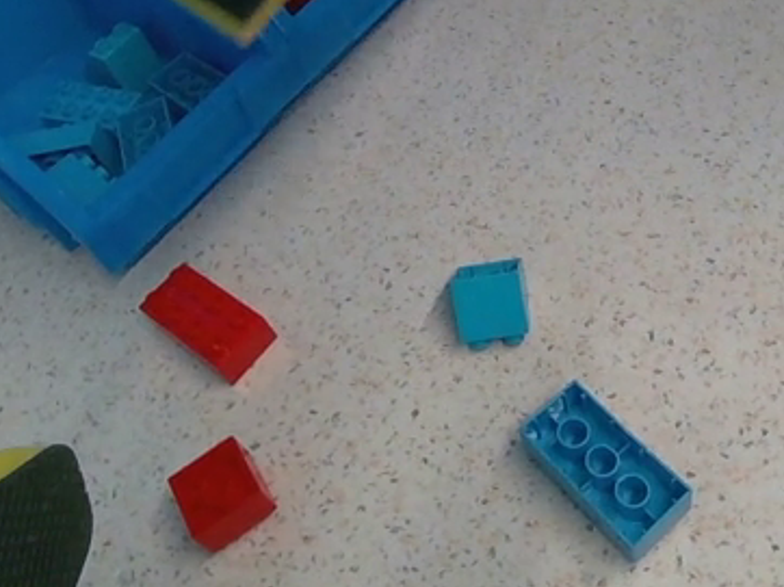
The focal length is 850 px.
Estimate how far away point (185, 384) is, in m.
0.406
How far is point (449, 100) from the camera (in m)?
0.497
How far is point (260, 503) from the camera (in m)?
0.345
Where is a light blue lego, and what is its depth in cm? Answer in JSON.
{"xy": [618, 481], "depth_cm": 31.6}
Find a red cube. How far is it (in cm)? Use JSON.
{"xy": [224, 497], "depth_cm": 34.0}
